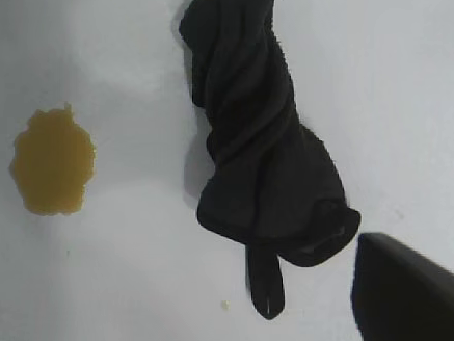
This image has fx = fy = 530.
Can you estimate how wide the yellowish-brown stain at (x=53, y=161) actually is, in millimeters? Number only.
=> 48
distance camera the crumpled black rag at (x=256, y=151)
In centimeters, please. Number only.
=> 23.5
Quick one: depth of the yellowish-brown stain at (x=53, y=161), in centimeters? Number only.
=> 29.2
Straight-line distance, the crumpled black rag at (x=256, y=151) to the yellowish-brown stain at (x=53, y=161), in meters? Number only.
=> 0.115
